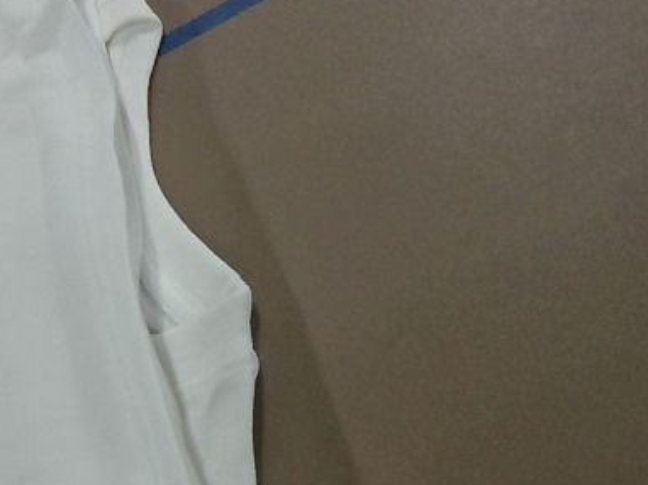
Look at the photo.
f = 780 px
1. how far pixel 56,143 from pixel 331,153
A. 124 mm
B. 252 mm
A.
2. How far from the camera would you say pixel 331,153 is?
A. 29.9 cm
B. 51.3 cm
A.
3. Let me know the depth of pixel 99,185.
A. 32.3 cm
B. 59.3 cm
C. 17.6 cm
A.
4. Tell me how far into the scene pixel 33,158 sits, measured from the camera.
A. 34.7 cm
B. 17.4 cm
A.
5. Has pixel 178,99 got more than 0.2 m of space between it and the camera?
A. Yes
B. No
A.
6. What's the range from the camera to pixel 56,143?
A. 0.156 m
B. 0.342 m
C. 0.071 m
B.
